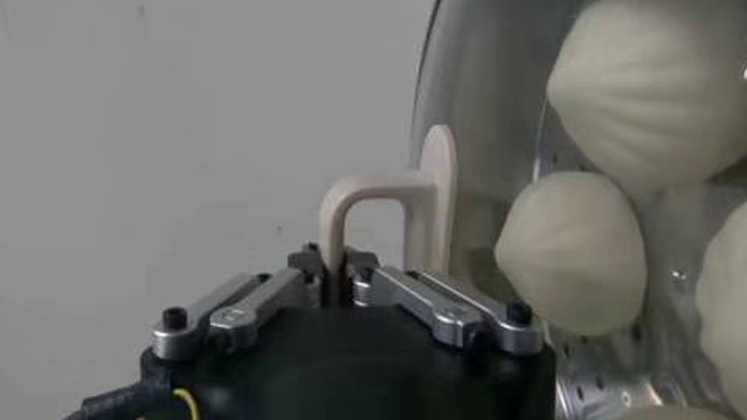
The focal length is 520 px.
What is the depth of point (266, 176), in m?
0.540
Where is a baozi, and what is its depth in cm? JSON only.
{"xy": [570, 259], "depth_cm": 22.6}
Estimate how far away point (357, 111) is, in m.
0.535
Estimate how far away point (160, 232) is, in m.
0.545
